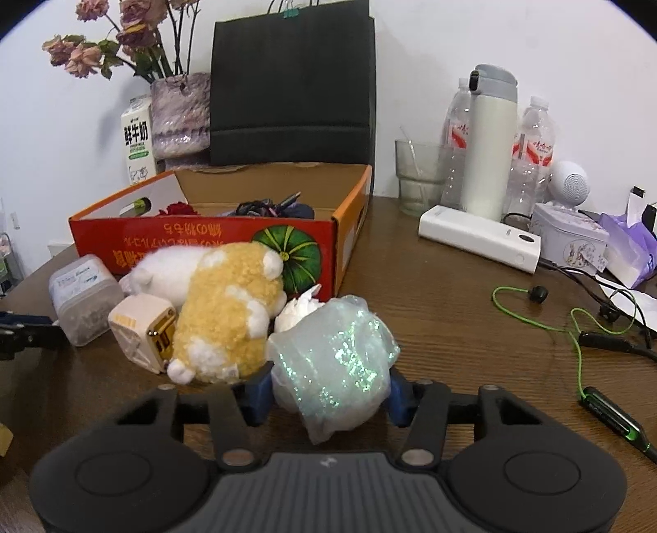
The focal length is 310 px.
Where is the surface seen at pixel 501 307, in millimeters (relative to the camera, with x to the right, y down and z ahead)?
(150, 10, 238)

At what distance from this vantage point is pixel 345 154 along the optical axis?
1.281ft

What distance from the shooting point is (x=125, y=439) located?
5.3cm

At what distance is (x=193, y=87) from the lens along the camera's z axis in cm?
37.9

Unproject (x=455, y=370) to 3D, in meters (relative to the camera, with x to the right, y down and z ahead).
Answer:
(0.082, 0.049, 0.184)

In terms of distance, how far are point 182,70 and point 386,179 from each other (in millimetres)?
411

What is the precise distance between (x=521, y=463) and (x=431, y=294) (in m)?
0.218

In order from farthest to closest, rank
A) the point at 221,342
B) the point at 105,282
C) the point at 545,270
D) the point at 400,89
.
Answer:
the point at 400,89
the point at 545,270
the point at 105,282
the point at 221,342

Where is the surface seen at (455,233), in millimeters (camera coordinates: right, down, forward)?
(144, -73, 325)

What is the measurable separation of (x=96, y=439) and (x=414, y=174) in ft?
1.407

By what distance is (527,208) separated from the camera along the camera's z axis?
0.442 m

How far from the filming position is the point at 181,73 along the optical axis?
35.8 cm

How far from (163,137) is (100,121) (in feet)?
1.297

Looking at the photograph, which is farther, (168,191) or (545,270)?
(168,191)

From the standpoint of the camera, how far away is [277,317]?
0.603 ft

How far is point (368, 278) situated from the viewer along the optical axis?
27.9 cm

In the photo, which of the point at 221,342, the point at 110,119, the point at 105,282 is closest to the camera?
the point at 221,342

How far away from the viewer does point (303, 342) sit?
12.2 cm

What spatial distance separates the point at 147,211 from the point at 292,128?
0.249 metres

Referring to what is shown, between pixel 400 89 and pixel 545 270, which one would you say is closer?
pixel 545 270

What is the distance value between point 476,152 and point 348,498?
1.317ft

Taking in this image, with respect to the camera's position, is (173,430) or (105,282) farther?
(105,282)

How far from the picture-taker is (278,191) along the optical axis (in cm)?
43.0
